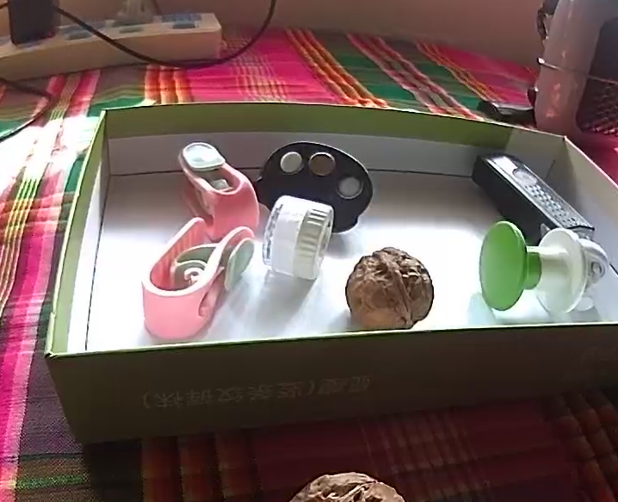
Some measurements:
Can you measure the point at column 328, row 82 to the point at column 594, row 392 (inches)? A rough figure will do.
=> 12 inches.
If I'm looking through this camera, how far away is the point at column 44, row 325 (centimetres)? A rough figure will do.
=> 16 centimetres.
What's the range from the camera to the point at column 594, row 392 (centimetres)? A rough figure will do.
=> 17 centimetres.
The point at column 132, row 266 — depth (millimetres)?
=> 188 millimetres.
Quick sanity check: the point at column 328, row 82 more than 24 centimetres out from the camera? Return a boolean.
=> True
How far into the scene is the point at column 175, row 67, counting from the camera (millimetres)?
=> 383 millimetres.
